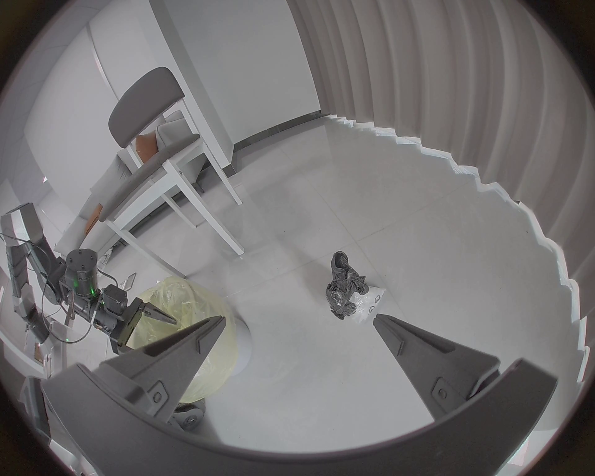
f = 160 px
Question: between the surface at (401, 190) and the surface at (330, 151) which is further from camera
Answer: the surface at (330, 151)

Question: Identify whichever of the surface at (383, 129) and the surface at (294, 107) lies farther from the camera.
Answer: the surface at (294, 107)

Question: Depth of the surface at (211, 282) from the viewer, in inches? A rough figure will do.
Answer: around 24 inches

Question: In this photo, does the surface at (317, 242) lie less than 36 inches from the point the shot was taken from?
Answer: yes

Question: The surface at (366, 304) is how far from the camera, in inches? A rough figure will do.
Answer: around 14 inches

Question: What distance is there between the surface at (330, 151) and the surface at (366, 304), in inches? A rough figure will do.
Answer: around 40 inches

